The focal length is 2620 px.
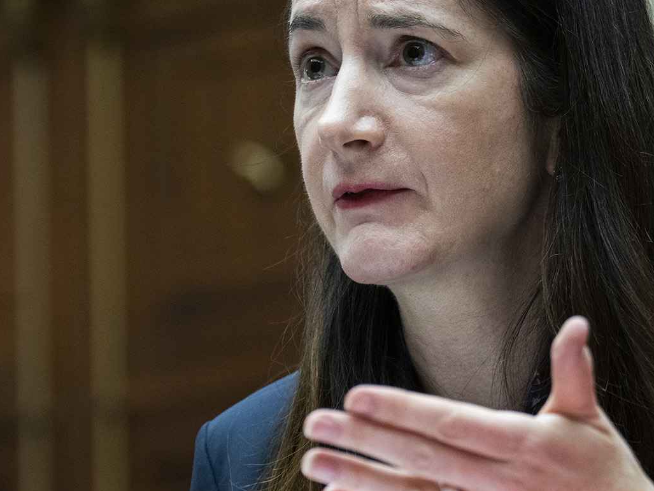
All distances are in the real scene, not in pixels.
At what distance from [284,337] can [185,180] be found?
0.55 m

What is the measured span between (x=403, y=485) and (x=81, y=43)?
4453mm

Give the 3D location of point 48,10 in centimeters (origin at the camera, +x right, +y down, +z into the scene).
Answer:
(-69, -58, 648)

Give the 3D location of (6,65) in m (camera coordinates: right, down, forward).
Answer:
(-0.80, -0.45, 6.55)

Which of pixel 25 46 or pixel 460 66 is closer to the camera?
pixel 460 66

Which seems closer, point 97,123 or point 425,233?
point 425,233

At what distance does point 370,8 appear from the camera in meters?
3.07

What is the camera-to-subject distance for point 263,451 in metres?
3.52

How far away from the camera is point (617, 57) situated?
3141mm

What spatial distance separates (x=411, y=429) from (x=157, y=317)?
419 centimetres

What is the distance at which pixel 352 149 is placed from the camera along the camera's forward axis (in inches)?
118

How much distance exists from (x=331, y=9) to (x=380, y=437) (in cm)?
129

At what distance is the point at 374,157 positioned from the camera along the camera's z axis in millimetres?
2985

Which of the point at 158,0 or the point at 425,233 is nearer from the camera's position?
the point at 425,233

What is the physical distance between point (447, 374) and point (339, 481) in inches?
51.2

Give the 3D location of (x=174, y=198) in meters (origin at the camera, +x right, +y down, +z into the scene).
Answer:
(-0.36, -0.11, 6.16)

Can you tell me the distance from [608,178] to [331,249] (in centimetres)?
60

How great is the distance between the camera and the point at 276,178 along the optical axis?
19.5 ft

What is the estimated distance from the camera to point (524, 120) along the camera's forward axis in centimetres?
312

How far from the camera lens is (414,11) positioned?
306 centimetres

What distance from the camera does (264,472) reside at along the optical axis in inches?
136
